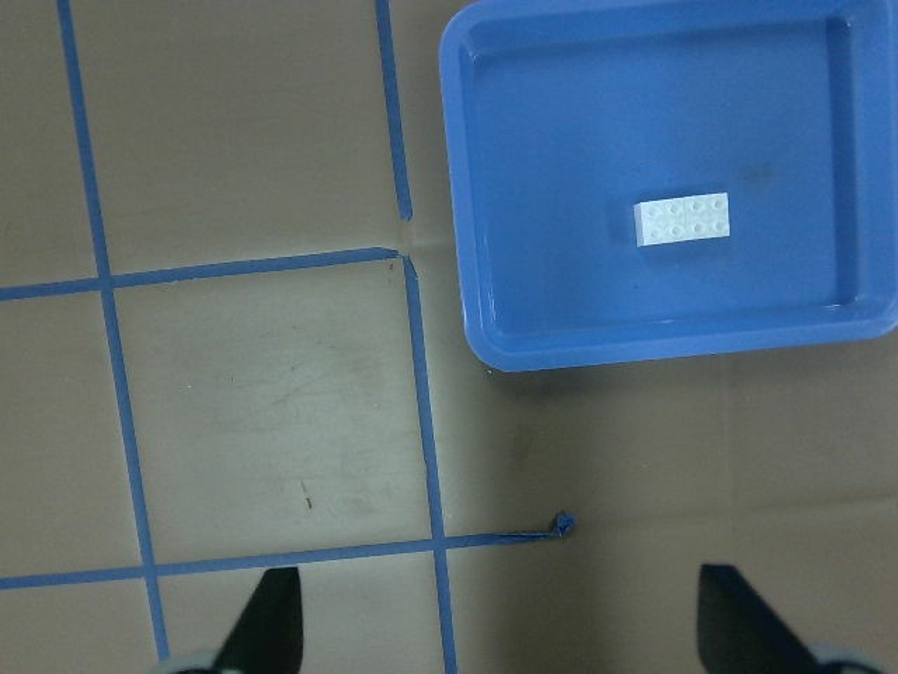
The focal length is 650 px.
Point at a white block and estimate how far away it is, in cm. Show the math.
Location: (684, 218)
Edges: (636, 224), (727, 214)
Apparent size = sqrt((727 - 636)**2 + (224 - 214)**2) = 92 px
Physical size ~ 6.7 cm
Depth = focal length * physical size / apparent size = 650 * 6.7 / 92 = 47.3 cm
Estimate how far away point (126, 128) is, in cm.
50.1
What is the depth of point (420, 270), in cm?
51.0
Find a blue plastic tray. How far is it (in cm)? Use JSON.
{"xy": [591, 108], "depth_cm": 49.6}
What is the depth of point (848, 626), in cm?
53.9
